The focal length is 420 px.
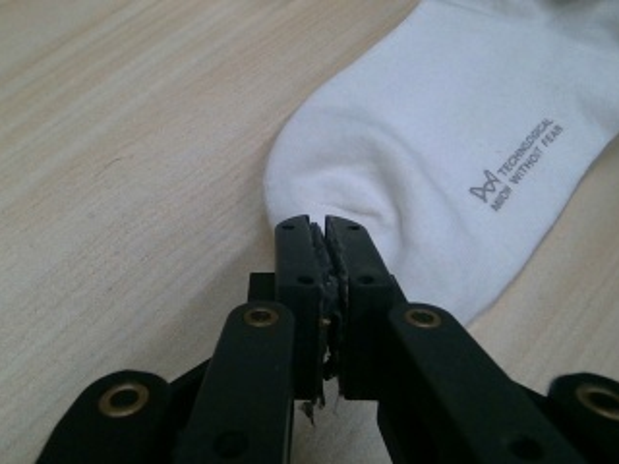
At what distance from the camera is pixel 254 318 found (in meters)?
0.068

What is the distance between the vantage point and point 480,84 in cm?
15.5

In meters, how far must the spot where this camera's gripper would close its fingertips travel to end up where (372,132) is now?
0.039

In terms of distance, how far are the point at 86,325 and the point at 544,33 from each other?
0.627 feet

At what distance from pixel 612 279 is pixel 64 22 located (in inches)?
7.68

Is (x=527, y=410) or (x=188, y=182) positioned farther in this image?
(x=188, y=182)

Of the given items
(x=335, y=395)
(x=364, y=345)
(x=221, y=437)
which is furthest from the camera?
(x=335, y=395)

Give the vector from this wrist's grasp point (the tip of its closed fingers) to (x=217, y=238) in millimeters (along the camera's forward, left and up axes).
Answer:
(1, 28, 6)

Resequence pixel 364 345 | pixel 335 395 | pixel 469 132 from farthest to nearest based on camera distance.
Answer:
pixel 469 132 → pixel 335 395 → pixel 364 345

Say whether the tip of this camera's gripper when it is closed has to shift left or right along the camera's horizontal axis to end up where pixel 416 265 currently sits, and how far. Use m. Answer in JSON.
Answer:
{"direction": "right", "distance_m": 0.024}

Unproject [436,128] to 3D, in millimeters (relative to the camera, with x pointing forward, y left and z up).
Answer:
(142, -42, 34)

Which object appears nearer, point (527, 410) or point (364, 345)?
point (527, 410)

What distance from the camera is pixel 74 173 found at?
0.114 metres

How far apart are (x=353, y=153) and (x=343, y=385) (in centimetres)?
6.3

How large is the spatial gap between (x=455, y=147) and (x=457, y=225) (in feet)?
0.098

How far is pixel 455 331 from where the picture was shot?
66 mm

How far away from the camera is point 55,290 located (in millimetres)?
100

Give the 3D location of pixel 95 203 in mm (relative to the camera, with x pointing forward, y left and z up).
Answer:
(112, 59, 8)

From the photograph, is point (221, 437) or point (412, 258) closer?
point (221, 437)

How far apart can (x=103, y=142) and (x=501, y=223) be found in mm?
123

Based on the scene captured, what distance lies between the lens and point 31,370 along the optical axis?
0.092 m

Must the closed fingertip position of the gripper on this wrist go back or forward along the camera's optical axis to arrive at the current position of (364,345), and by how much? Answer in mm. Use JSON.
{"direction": "back", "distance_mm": 39}

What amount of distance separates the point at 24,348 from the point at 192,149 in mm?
68

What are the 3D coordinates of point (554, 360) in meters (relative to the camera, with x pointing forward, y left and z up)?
(0.120, -0.068, -0.036)

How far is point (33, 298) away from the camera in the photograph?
99mm

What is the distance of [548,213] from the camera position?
13.9cm

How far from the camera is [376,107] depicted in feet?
0.438
